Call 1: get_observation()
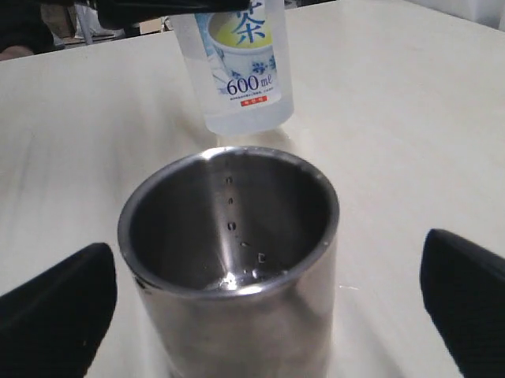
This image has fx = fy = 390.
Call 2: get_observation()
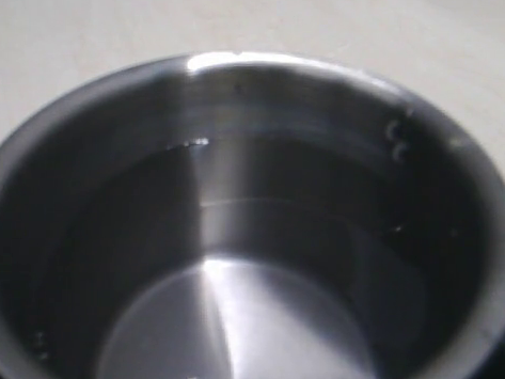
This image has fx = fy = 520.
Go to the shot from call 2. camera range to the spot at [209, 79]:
10 cm.
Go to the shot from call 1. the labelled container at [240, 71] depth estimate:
23 cm.
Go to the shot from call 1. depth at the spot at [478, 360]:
8 cm.
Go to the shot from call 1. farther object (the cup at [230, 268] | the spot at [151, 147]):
The spot at [151, 147].
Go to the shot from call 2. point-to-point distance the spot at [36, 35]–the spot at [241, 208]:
23 cm.
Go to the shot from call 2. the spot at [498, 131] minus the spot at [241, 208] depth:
9 cm.
